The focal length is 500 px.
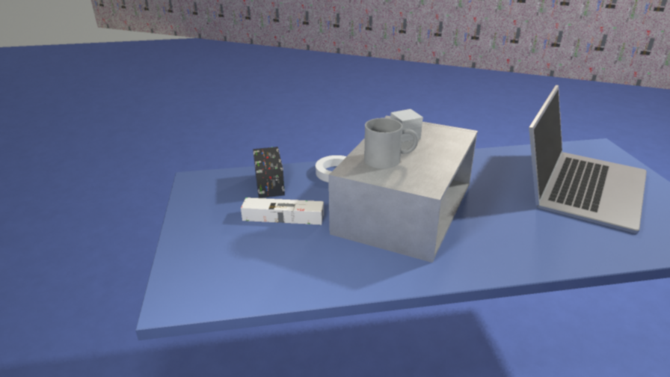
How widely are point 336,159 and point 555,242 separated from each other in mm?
602

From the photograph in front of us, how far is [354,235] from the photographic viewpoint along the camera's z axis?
109.8 cm

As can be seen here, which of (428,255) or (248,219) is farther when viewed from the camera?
(248,219)

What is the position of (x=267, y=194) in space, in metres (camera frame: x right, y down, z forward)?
(-0.172, 0.014, 1.262)

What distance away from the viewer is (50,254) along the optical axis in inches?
85.51

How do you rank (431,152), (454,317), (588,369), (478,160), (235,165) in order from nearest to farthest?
(431,152) → (478,160) → (588,369) → (454,317) → (235,165)

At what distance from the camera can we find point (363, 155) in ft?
3.683

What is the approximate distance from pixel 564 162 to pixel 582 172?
0.203 ft

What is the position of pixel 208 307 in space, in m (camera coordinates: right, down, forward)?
(-0.238, 0.224, 0.934)

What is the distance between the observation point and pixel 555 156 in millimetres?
1360

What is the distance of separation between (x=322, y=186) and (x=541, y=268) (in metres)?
0.567

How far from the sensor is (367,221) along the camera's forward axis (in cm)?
106.3

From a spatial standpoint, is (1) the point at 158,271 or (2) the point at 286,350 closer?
(1) the point at 158,271

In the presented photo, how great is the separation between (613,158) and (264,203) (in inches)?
39.73

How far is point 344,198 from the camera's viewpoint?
1062 mm

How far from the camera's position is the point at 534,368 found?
1633mm

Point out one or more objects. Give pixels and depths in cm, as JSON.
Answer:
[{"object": "box", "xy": [283, 211], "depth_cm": 115.3}, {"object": "laptop", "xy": [582, 178], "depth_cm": 131.2}, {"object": "mug", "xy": [385, 143], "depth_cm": 104.0}]

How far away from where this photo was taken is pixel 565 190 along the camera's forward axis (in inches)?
49.56
